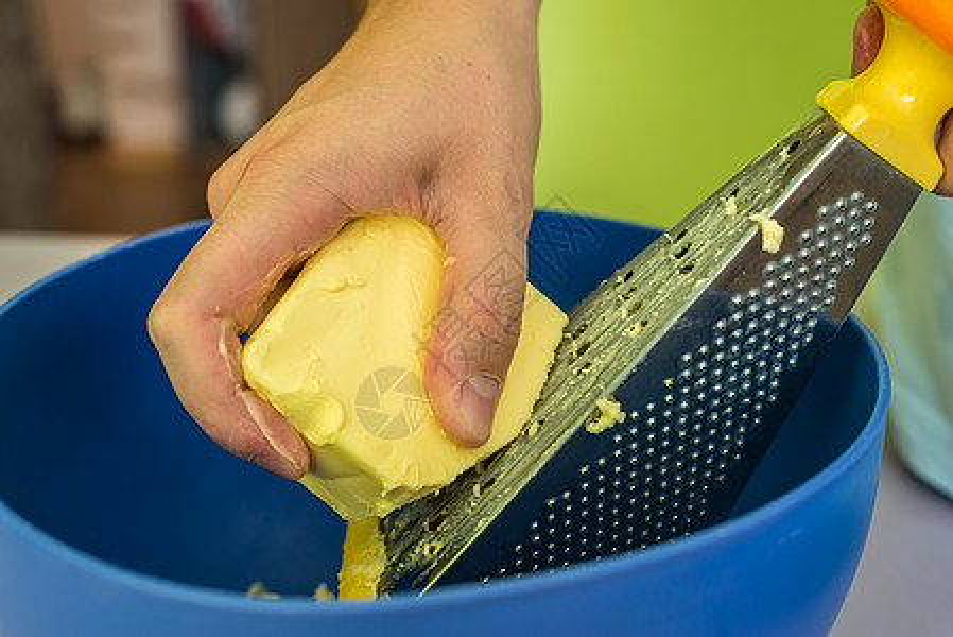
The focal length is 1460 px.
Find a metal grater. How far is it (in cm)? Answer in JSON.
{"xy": [669, 372], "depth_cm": 40.0}
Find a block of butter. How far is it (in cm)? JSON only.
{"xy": [378, 366], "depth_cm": 40.2}
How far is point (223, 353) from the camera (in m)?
0.386
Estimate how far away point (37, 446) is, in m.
0.448
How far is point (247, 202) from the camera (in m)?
0.393
